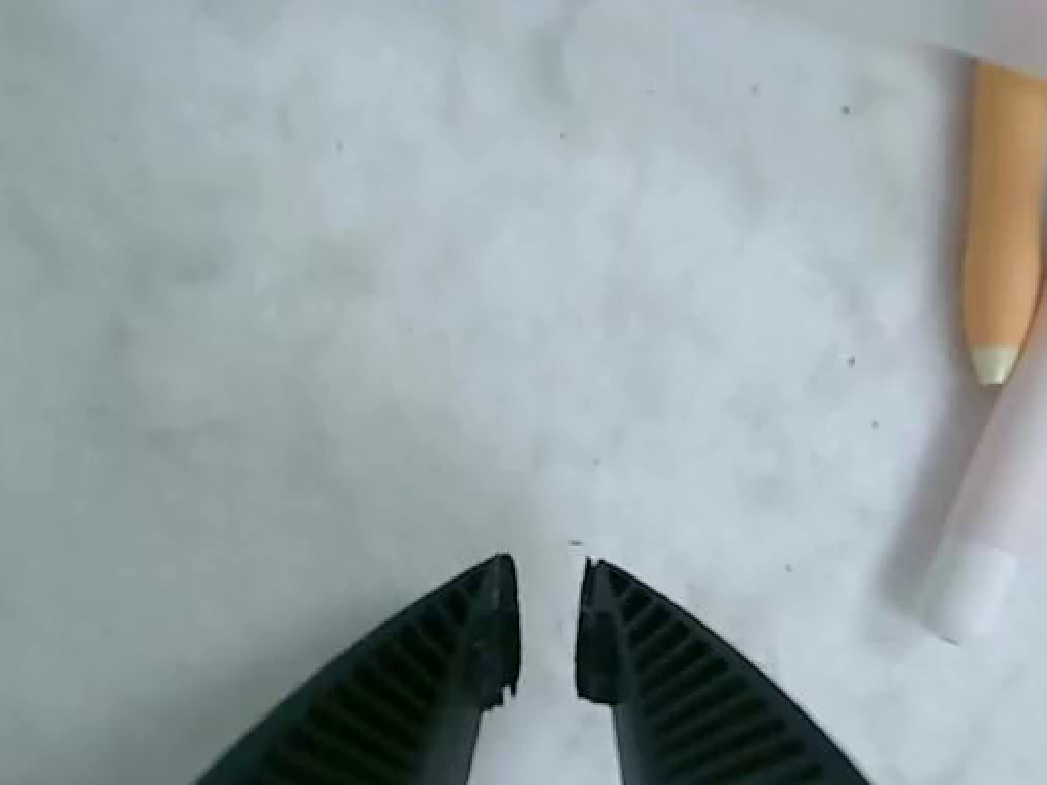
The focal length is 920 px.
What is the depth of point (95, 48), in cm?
15.7
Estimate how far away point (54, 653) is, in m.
0.153
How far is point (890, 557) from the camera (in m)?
0.182
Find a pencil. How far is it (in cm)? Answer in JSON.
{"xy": [1003, 195], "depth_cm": 18.3}
